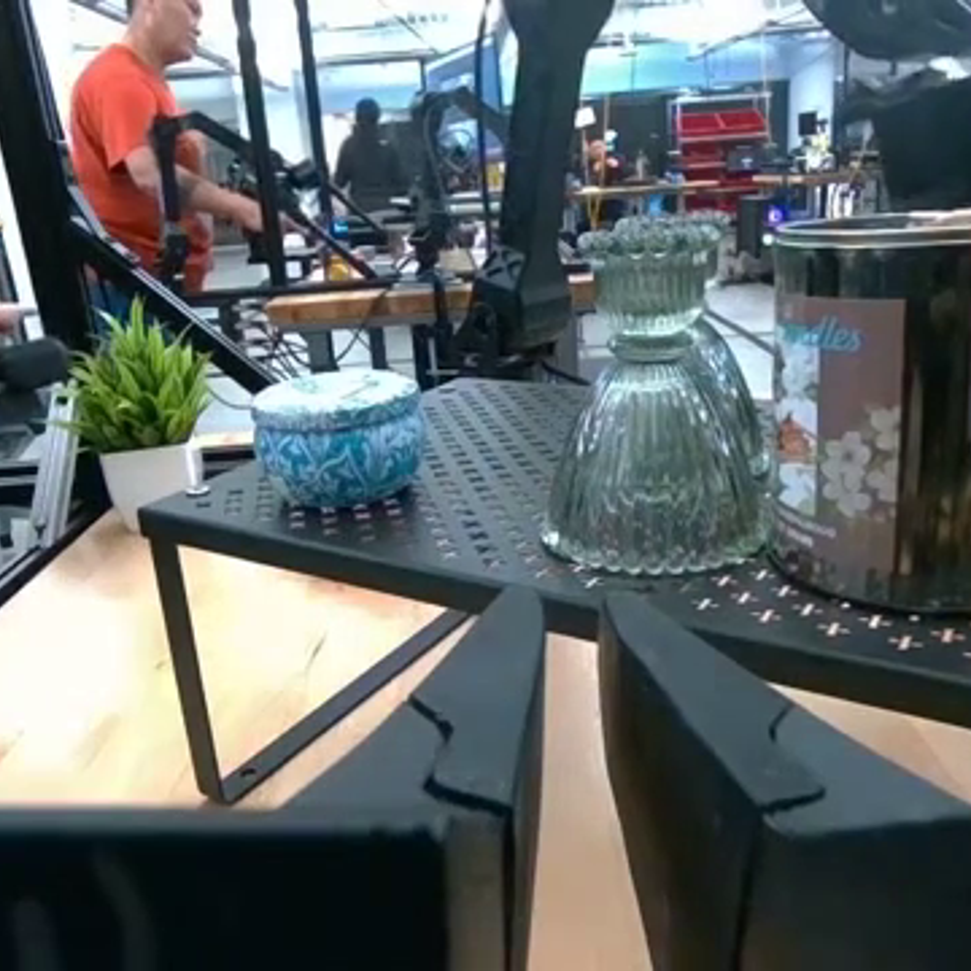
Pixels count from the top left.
> Depth reading at the pale floral label in centimeters? Write numbers in words.
twenty centimetres
> Need to know how long the pale floral label is before moving on. Measure in centimeters. Write numbers in words.
seven centimetres
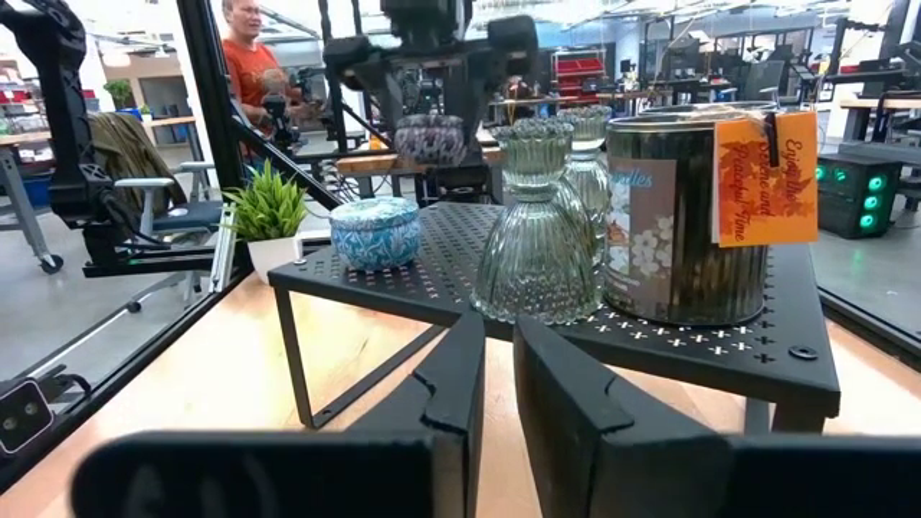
> Depth reading at the orange tag in centimeters? Write numbers in words.
eighteen centimetres
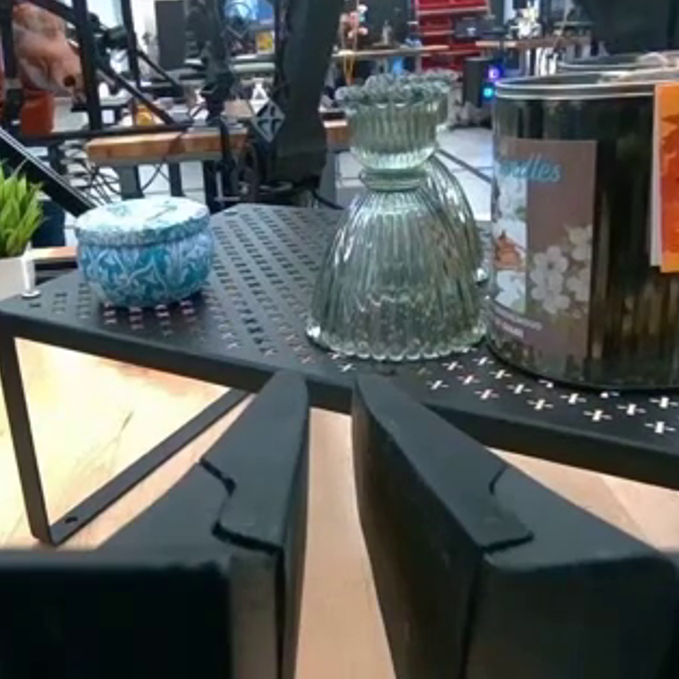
> Depth reading at the pale floral label in centimeters? Write numbers in words.
twenty centimetres
